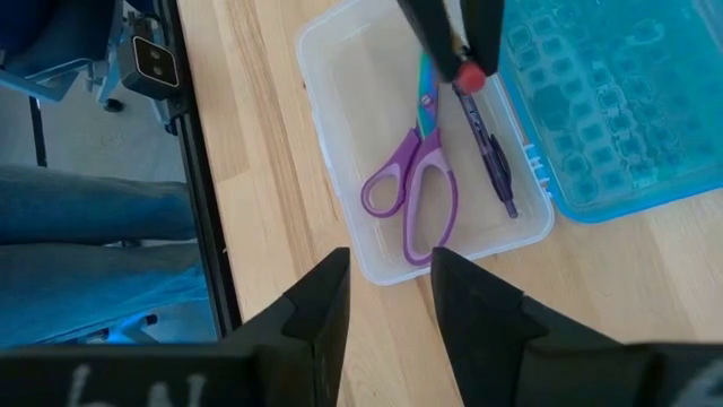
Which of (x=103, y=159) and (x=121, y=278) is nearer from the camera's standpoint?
(x=121, y=278)

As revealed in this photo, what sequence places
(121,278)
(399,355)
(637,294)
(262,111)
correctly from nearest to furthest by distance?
(637,294), (399,355), (262,111), (121,278)

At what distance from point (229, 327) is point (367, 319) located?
13.4cm

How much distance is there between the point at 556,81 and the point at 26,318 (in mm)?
855

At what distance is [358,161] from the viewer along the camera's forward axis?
1.001ft

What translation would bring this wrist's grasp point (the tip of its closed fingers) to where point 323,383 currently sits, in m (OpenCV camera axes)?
(-0.017, 0.014, -0.043)

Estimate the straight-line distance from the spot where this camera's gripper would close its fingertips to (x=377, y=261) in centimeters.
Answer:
18.3

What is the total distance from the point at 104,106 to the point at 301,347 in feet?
6.162

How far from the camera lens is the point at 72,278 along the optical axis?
27.58 inches

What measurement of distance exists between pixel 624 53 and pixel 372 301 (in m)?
0.247

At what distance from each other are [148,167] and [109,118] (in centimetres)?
33.8

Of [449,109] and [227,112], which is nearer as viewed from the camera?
[449,109]

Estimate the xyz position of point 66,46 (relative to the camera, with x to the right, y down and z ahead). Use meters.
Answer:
(-0.814, -0.440, 1.016)

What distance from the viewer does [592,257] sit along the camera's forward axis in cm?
23.9

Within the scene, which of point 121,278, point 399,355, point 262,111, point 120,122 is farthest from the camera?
point 120,122

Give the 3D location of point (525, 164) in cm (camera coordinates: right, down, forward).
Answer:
(11.8, -2.8, 25.7)

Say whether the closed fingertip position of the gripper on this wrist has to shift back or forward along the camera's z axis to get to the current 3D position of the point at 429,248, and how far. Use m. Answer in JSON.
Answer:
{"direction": "forward", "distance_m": 0.166}

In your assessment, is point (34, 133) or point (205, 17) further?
point (34, 133)

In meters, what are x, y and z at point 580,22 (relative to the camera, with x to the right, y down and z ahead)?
(0.154, -0.127, 0.252)

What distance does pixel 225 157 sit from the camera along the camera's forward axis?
1.174 ft

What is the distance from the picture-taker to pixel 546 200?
9.61 inches

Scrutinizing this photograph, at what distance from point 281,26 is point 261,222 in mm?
186

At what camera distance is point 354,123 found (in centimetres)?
30.9

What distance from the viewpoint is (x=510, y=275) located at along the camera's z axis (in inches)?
10.10

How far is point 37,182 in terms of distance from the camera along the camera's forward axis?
2.396 feet

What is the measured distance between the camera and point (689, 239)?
0.222 m

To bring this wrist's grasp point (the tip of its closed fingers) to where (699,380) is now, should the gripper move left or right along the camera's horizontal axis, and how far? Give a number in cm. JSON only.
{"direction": "right", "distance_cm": 2.3}
